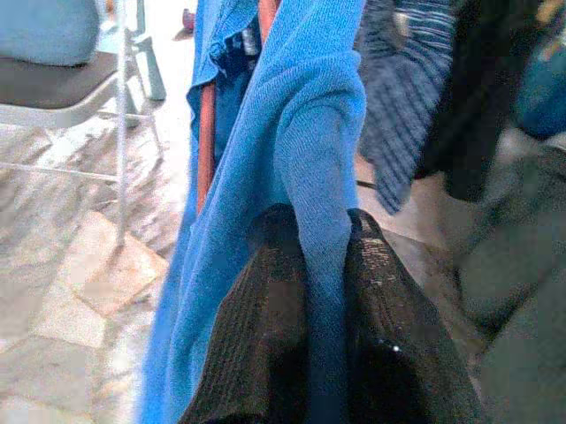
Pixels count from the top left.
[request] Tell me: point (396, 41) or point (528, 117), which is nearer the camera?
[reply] point (396, 41)
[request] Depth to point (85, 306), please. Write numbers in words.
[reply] eighty-seven centimetres
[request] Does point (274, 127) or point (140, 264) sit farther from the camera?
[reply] point (140, 264)
